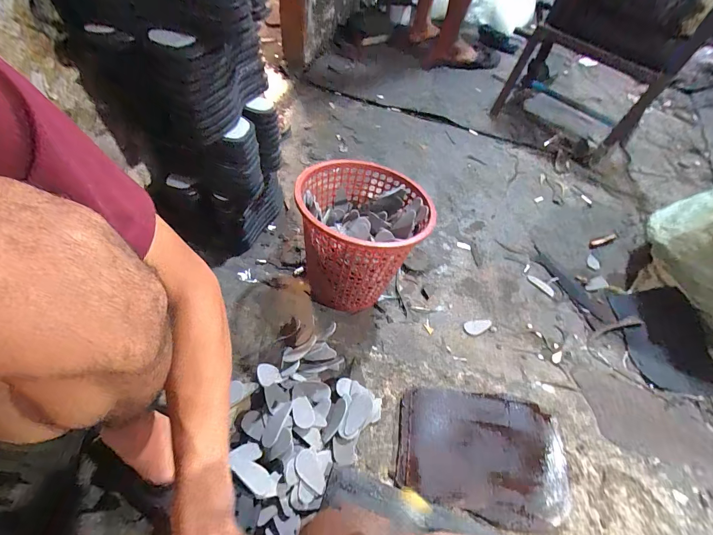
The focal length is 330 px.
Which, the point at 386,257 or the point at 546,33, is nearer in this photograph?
the point at 386,257

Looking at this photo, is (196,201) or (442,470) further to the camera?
(196,201)

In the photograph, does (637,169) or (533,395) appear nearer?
(533,395)

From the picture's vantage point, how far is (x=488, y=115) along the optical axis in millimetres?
1229

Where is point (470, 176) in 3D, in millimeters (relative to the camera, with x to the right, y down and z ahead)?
(361, -290, 1045)

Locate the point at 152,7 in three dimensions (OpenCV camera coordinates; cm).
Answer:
(-26.6, -33.8, 42.9)

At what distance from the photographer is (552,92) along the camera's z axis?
1.362 meters

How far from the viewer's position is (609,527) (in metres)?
0.517

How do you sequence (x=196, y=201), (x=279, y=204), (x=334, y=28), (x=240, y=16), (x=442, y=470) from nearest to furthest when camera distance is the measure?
(x=240, y=16) → (x=442, y=470) → (x=196, y=201) → (x=279, y=204) → (x=334, y=28)

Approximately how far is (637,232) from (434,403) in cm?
83.8

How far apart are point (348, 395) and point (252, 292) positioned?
293 mm

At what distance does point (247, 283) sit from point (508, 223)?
2.427 ft

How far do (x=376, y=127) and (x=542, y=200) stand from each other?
583mm

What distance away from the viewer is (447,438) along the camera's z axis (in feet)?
1.839

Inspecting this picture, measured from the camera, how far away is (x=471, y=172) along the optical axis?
3.448 ft

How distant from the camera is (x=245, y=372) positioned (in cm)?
59.1

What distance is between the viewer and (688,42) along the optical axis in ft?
3.057

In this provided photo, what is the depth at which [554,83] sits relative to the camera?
1.380m

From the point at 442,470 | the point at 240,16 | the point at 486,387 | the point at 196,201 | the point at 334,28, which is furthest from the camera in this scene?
the point at 334,28

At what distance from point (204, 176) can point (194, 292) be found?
39.3 centimetres

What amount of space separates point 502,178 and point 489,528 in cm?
91.1

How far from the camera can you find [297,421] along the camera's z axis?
1.755 feet

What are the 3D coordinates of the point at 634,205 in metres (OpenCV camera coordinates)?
(0.868, -0.194, 1.030)
